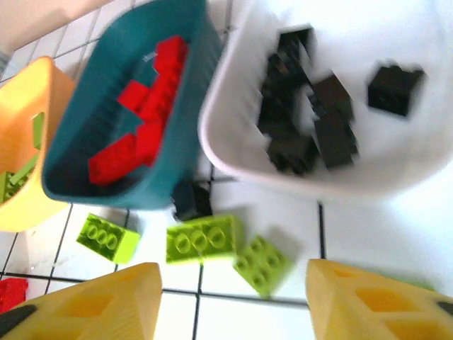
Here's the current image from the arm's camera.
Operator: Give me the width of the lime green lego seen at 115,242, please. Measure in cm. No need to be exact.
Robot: About 3cm across.
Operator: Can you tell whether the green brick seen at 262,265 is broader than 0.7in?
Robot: Yes
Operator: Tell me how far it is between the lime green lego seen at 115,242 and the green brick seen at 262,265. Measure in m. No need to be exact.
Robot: I get 0.15m.
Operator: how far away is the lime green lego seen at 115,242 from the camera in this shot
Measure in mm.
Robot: Its depth is about 264mm.
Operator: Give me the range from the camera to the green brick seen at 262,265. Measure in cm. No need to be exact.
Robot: 20cm, roughly.
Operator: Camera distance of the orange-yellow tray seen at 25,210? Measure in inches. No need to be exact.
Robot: That's 12in.
